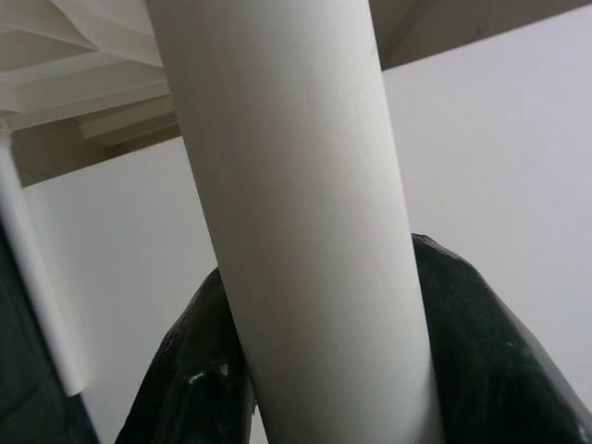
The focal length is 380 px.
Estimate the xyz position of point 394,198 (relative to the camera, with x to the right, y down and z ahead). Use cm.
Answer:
(1.6, -0.3, 6.2)

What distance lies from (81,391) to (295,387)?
58.1 cm

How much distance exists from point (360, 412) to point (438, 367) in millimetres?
15

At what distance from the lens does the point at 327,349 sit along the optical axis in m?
0.058

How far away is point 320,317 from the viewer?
5.7cm

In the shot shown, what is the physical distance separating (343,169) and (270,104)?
0.015 metres

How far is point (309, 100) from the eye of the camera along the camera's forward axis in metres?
0.056

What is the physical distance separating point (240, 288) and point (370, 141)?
1.24 inches

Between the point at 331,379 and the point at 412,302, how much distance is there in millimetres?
18

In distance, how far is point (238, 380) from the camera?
0.061m

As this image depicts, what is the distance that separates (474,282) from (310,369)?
3.2cm

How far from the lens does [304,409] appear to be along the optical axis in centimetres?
6.1

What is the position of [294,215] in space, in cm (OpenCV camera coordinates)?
(0.0, 0.0, 5.6)

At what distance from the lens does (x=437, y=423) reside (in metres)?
0.063

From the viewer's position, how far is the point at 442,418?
0.207ft

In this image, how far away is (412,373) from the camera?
2.38 inches

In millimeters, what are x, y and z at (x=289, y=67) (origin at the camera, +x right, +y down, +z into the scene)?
(-1, -22, 55)

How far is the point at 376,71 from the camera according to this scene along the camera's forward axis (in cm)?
6.2
